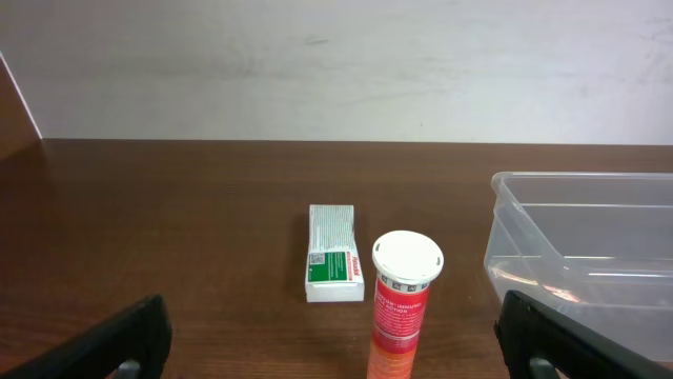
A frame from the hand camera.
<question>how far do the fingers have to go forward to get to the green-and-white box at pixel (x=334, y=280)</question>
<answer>About 16.0 cm</answer>
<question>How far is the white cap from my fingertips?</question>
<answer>About 7.5 cm</answer>
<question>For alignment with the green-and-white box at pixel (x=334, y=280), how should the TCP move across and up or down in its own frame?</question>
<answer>Left by 0.2 cm, then down by 12.8 cm</answer>
